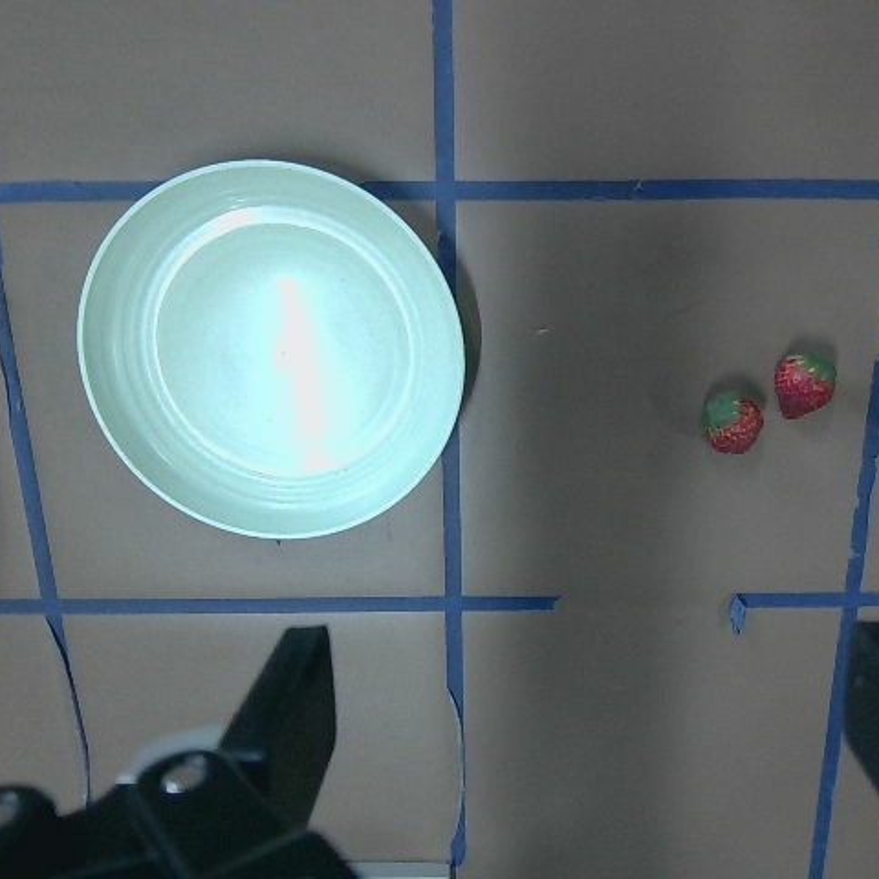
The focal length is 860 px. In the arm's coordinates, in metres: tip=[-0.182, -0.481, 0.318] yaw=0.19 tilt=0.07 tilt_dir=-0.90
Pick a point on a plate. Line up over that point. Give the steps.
Plate: at (268, 334)
Spot straight below the gripper: (539, 351)
Error right in the image ≈ -0.145 m
Error up in the image ≈ 0.013 m
Image right, in the arm's axes = (cos(yaw), sin(yaw)) = (cos(0.19), sin(0.19)) = (0.982, 0.189)
Image up, in the arm's axes = (-sin(yaw), cos(yaw)) = (-0.189, 0.982)
Move = error right * image right + error up * image up = -0.145 * (0.982, 0.189) + 0.013 * (-0.189, 0.982) = (-0.145, -0.015) m
New position = tip + move = (-0.182, -0.481) + (-0.145, -0.015) = (-0.327, -0.496) m
Distance to move = sqrt((-0.145)^2 + (-0.015)^2) = 0.146 m
Lined up already (within 0.02 m)? 0.146 >= 0.02, so no
